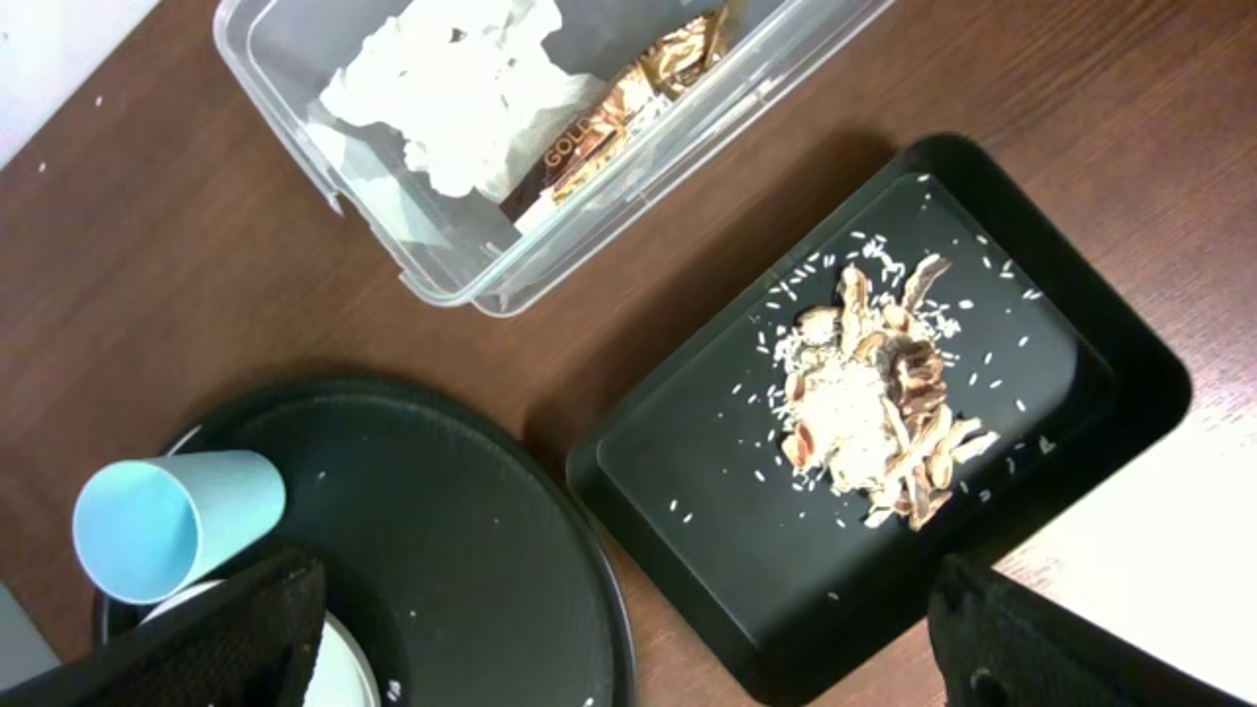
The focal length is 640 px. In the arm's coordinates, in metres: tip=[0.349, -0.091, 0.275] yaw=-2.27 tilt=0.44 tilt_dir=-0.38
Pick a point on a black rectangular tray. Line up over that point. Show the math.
Black rectangular tray: at (796, 588)
Going straight down, the gripper lands at: (695, 404)
Gap right in the picture ≈ 0.060 m
Gap up in the picture ≈ -0.107 m
Picture right, in the arm's axes = (cos(yaw), sin(yaw)) = (cos(-2.27), sin(-2.27)) = (-0.644, -0.765)
Picture up, in the arm's axes = (-sin(yaw), cos(yaw)) = (0.765, -0.644)
Move = gap right × picture right + gap up × picture up = 0.060 × (-0.644, -0.765) + (-0.107) × (0.765, -0.644) = (-0.120, 0.023) m
New position = tip + move = (0.349, -0.091) + (-0.120, 0.023) = (0.229, -0.068) m
Length of the move = √((-0.120)² + 0.023²) = 0.122 m
Lined up before moving (within 0.02 m)? 0.122 ≥ 0.02, so no
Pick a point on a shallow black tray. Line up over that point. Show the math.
Shallow black tray: at (474, 592)
Going straight down, the gripper lands at: (695, 404)
Gap right in the picture ≈ -0.136 m
Gap up in the picture ≈ -0.121 m
Picture right, in the arm's axes = (cos(yaw), sin(yaw)) = (cos(-2.27), sin(-2.27)) = (-0.644, -0.765)
Picture up, in the arm's axes = (-sin(yaw), cos(yaw)) = (0.765, -0.644)
Move = gap right × picture right + gap up × picture up = -0.136 × (-0.644, -0.765) + (-0.121) × (0.765, -0.644) = (-0.005, 0.182) m
New position = tip + move = (0.349, -0.091) + (-0.005, 0.182) = (0.344, 0.091) m
Length of the move = √((-0.005)² + 0.182²) = 0.182 m
Lined up before moving (within 0.02 m)? 0.182 ≥ 0.02, so no
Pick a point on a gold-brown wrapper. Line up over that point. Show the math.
Gold-brown wrapper: at (670, 67)
Going straight down, the gripper lands at: (695, 404)
Gap right in the picture ≈ -0.013 m
Gap up in the picture ≈ 0.181 m
Picture right, in the arm's axes = (cos(yaw), sin(yaw)) = (cos(-2.27), sin(-2.27)) = (-0.644, -0.765)
Picture up, in the arm's axes = (-sin(yaw), cos(yaw)) = (0.765, -0.644)
Move = gap right × picture right + gap up × picture up = -0.013 × (-0.644, -0.765) + 0.181 × (0.765, -0.644) = (0.147, -0.107) m
New position = tip + move = (0.349, -0.091) + (0.147, -0.107) = (0.496, -0.198) m
Length of the move = √(0.147² + (-0.107)²) = 0.182 m
Lined up before moving (within 0.02 m)? 0.182 ≥ 0.02, so no
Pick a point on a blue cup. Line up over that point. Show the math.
Blue cup: at (171, 511)
Going straight down, the gripper lands at: (695, 404)
Gap right in the picture ≈ -0.302 m
Gap up in the picture ≈ -0.066 m
Picture right, in the arm's axes = (cos(yaw), sin(yaw)) = (cos(-2.27), sin(-2.27)) = (-0.644, -0.765)
Picture up, in the arm's axes = (-sin(yaw), cos(yaw)) = (0.765, -0.644)
Move = gap right × picture right + gap up × picture up = -0.302 × (-0.644, -0.765) + (-0.066) × (0.765, -0.644) = (0.144, 0.274) m
New position = tip + move = (0.349, -0.091) + (0.144, 0.274) = (0.493, 0.183) m
Length of the move = √(0.144² + 0.274²) = 0.310 m
Lined up before moving (within 0.02 m)? 0.310 ≥ 0.02, so no
